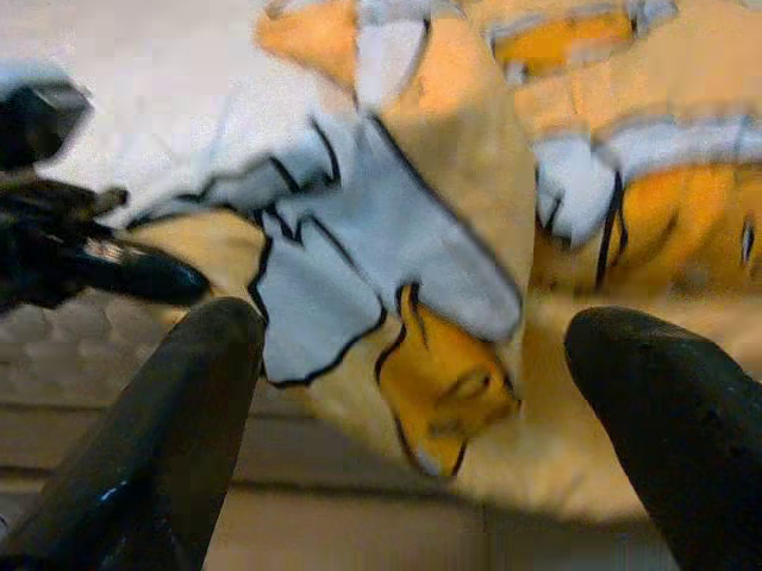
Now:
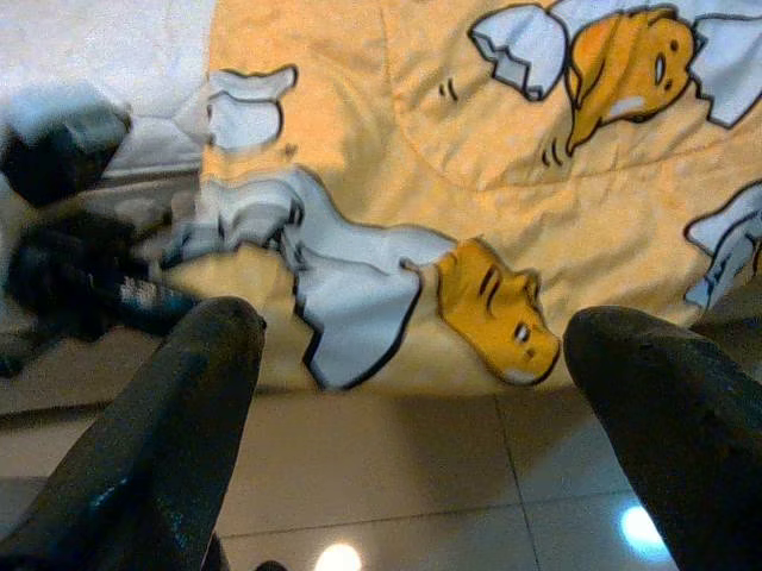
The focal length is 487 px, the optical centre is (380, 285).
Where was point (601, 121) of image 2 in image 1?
hidden
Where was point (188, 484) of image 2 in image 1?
on the gripper
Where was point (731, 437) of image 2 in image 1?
on the gripper
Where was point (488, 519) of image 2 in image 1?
out of view
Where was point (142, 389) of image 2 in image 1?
on the gripper
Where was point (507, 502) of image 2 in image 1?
out of view
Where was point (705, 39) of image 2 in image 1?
out of view
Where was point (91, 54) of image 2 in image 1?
hidden
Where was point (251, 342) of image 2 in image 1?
on the gripper
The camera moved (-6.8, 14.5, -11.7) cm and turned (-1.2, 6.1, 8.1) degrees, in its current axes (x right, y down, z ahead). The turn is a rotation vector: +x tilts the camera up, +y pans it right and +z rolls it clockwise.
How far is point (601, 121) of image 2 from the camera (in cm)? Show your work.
In image 1: hidden, so can't triangulate
Estimated depth ≈ 43.2 cm
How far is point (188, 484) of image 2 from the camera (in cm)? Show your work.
In image 1: it moves with the camera, so can't triangulate
Estimated depth ≈ 6.8 cm
